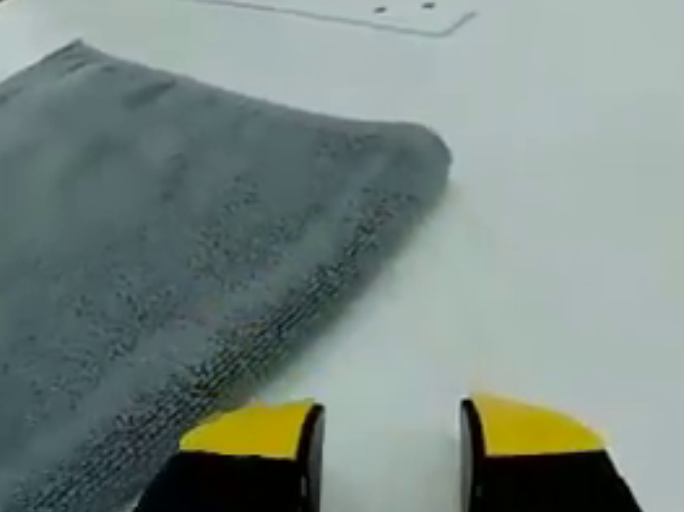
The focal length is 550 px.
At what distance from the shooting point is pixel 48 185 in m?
0.25

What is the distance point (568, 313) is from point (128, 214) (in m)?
0.18

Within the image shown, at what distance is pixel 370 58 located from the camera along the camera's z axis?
0.31 meters

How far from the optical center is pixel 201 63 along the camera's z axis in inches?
13.39

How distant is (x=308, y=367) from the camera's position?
0.16 m

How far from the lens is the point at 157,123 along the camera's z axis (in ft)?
0.94

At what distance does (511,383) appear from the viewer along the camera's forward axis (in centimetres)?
14.6

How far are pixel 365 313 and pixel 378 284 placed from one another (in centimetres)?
1.3

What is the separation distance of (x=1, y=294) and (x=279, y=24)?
272mm

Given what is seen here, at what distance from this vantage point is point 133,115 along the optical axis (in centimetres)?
29.5

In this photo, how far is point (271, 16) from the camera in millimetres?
389

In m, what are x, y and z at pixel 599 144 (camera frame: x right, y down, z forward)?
(0.111, -0.045, 0.216)

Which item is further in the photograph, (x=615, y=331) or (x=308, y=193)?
(x=308, y=193)

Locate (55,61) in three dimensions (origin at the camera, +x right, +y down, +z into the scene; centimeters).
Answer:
(-24.2, -15.2, 39.5)

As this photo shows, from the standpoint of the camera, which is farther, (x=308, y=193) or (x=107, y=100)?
(x=107, y=100)

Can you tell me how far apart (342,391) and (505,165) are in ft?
0.39

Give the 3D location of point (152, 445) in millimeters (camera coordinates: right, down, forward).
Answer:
(-54, 56, 145)

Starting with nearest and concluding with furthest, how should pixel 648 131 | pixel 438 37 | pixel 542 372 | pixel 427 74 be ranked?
pixel 542 372, pixel 648 131, pixel 427 74, pixel 438 37

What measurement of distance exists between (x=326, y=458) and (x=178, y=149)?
0.18 m

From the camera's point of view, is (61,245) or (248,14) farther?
(248,14)

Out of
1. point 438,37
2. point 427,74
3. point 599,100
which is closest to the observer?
point 599,100

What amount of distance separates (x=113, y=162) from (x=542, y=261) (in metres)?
0.21

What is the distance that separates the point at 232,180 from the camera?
0.23 m
